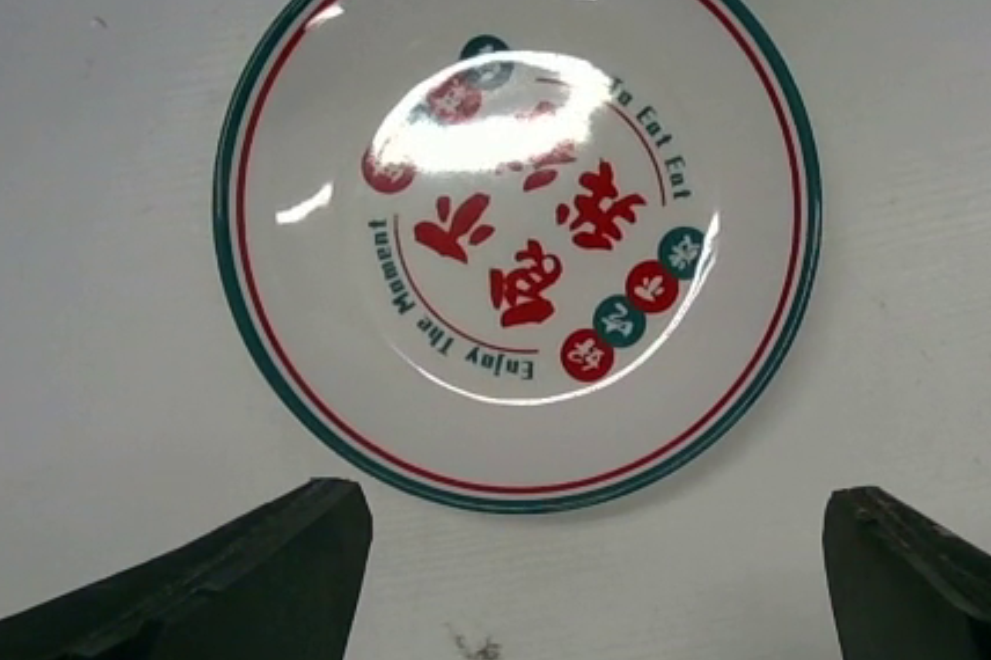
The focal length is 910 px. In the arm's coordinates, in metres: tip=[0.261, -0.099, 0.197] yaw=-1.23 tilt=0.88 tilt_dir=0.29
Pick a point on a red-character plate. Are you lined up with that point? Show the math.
Red-character plate: pixel (519, 186)
Spot straight below the gripper: (586, 447)
Error right in the picture: about -0.023 m
Error up in the picture: about 0.089 m
Picture right, in the arm's axes = (cos(yaw), sin(yaw)) = (cos(-1.23), sin(-1.23)) = (0.334, -0.942)
Picture up, in the arm's axes = (-sin(yaw), cos(yaw)) = (0.942, 0.334)
Move = error right * picture right + error up * picture up = -0.023 * (0.334, -0.942) + 0.089 * (0.942, 0.334) = (0.076, 0.051) m
New position = tip + move = (0.261, -0.099) + (0.076, 0.051) = (0.337, -0.048) m
Distance to move = sqrt(0.076^2 + 0.051^2) = 0.092 m
Lined up (within 0.02 m)? 0.092 >= 0.02, so no
